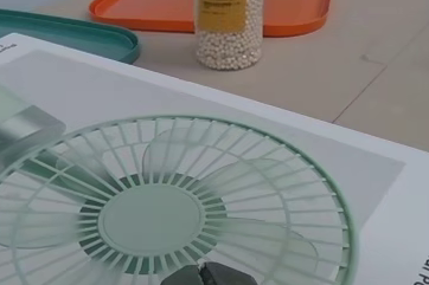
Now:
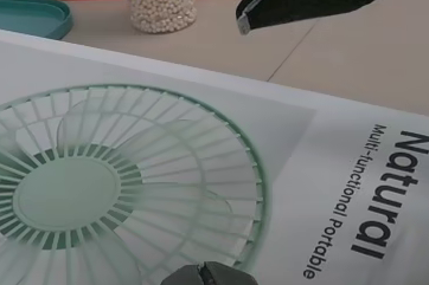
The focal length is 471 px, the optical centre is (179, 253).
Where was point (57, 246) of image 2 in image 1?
[140, 271]
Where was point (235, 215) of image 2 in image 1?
[320, 259]
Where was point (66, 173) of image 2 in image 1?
[151, 199]
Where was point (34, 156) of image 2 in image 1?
[120, 180]
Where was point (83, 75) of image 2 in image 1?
[169, 105]
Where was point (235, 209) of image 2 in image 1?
[320, 253]
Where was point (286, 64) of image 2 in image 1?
[353, 109]
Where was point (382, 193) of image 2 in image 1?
out of view
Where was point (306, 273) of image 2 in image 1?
out of view
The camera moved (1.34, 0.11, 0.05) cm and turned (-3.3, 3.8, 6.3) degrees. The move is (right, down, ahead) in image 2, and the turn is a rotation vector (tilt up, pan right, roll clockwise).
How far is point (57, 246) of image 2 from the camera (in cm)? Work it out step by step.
Same point in image 1: (140, 271)
Lens distortion: small
Without the rotation = (140, 271) rotated by (3.3, -3.8, -6.3) degrees = (109, 250)
Shift in x = 109 - 57 = 52 px
Pixels from centre = 109 - 179 = -70 px
Depth = (focal length · move right - pixels from centre · move ahead) / shift = (471 · 1.34 - (-70) · 0.05) / 52 = (631.14 - (-3.5)) / 52 = 634.64 / 52 = 12.2 cm
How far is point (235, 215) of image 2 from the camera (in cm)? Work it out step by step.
Same point in image 1: (320, 259)
Lens distortion: small
Without the rotation = (320, 259) rotated by (3.3, -3.8, -6.3) degrees = (285, 218)
Shift in x = 285 - 235 = 50 px
Pixels from centre = 285 - 179 = 106 px
Depth = (focal length · move right - pixels from centre · move ahead) / shift = (471 · 1.34 - 106 · 0.05) / 50 = (631.14 - 5.3) / 50 = 625.84 / 50 = 12.5 cm
